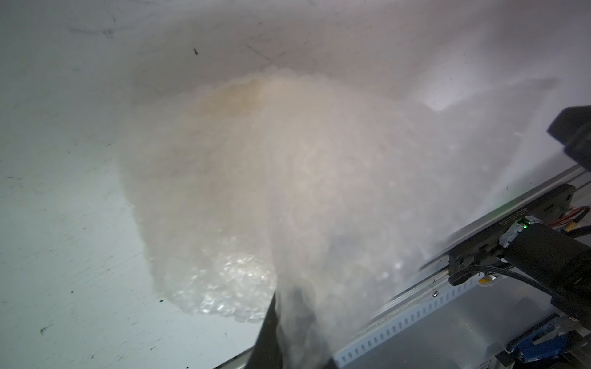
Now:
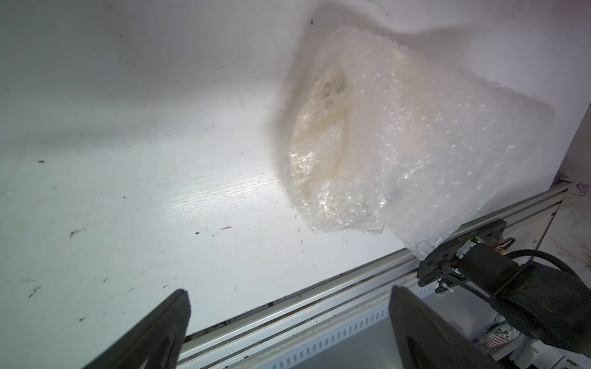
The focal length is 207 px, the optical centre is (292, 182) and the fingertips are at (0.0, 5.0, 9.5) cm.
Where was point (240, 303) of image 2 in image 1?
[237, 344]
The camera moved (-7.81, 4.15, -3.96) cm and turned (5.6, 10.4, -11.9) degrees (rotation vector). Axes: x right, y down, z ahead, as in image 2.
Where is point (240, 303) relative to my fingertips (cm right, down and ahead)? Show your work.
Same point in image 1: (237, 344)
Lens distortion: small
Without the rotation = (237, 344) rotated by (-5.6, -10.4, 11.9) degrees = (145, 374)
Shift in x = 145 − 240 = -95 px
Pixels from centre = 145 − 292 = -147 px
Depth = (focal length × move right − pixels from centre × move ahead) / shift = (207 × (-7.81) − (-147) × (-3.96)) / (-95) = (-1616.67 − 582.12) / (-95) = -2198.79 / (-95) = 23.1 cm
Right of the camera ≈ -5.9 cm
Down from the camera ≈ 12.7 cm
From the fingertips = (right, down, depth) − fingertips = (-5.9, 12.7, 23.1) − (0.0, 5.0, 9.5) = (-5.9, 7.7, 13.6) cm
Between the fingers? no
